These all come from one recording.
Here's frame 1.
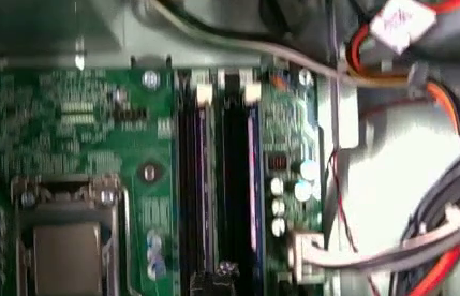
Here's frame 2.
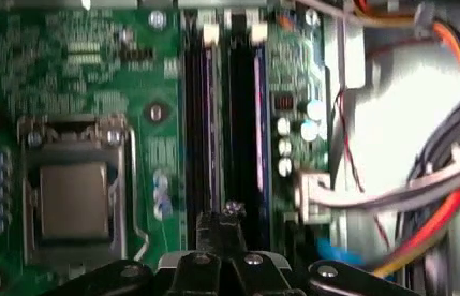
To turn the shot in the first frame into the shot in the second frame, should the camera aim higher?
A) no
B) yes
A
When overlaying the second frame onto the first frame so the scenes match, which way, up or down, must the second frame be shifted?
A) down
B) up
A
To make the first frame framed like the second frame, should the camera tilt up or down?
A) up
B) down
B
